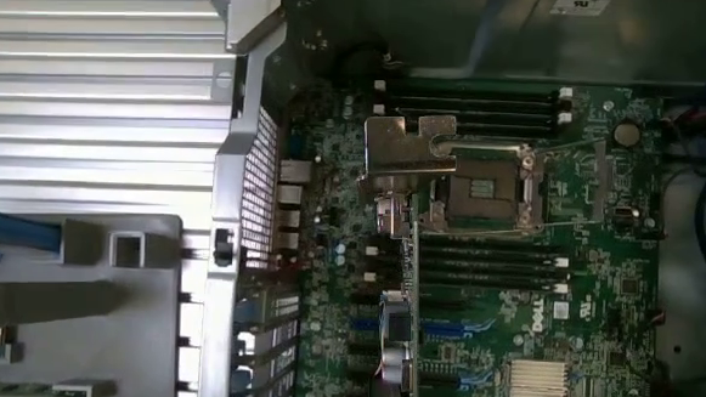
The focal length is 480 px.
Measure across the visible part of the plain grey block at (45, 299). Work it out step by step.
True size ~ 2.7 cm
Opposite edges: (45, 284), (46, 321)
Apparent size = sqrt((46 - 45)**2 + (321 - 284)**2) = 37 px
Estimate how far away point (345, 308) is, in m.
0.394
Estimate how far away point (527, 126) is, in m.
0.387
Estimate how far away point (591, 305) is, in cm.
37.9
